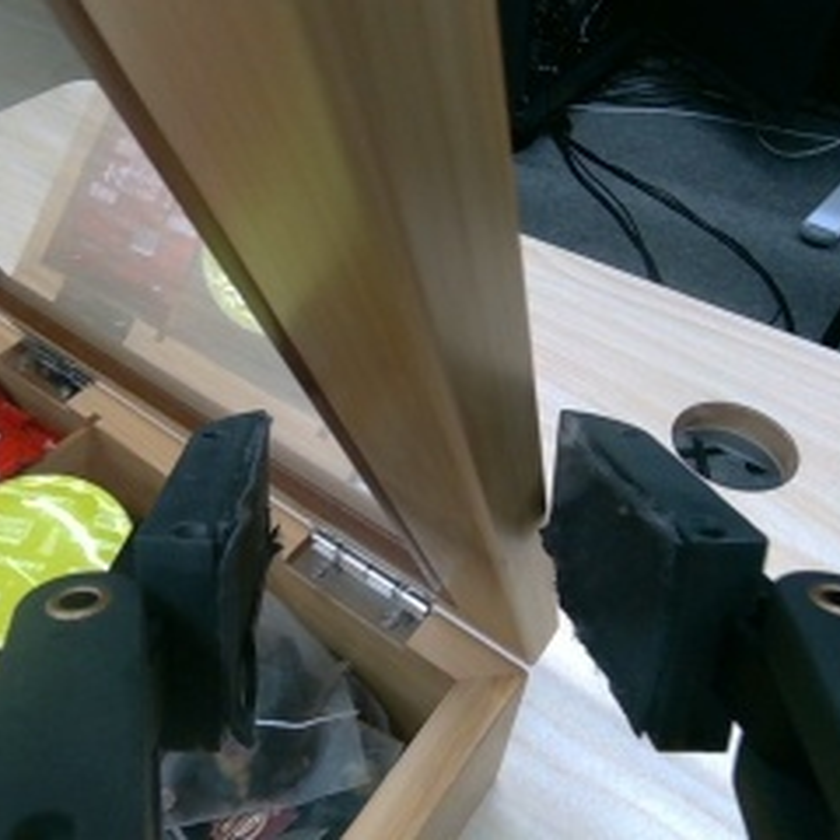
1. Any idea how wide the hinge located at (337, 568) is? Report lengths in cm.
about 1.5 cm
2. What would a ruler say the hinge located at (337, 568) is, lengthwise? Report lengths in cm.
about 3.5 cm
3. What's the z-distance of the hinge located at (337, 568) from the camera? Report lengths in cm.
about 19.9 cm
